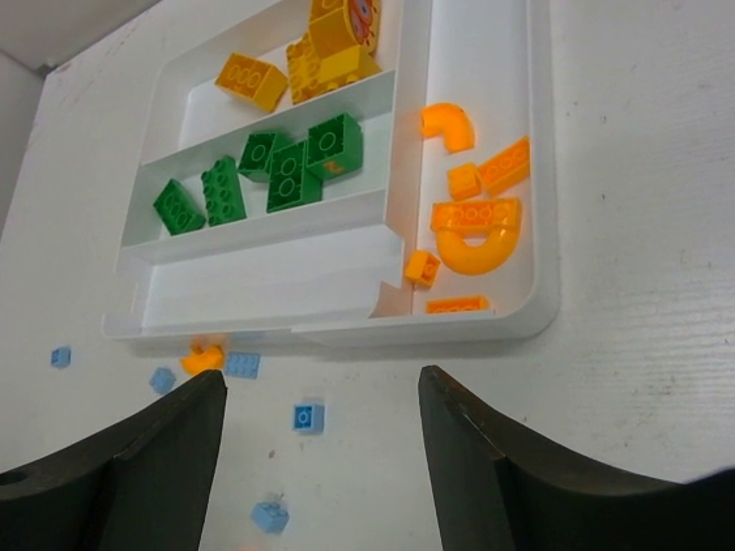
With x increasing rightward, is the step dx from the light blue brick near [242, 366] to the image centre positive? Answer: yes
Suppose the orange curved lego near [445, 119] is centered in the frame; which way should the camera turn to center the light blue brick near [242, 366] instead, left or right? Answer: left
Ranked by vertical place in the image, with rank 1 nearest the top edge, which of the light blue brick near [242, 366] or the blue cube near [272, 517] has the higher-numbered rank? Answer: the blue cube
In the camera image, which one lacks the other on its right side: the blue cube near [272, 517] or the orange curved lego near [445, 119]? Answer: the orange curved lego
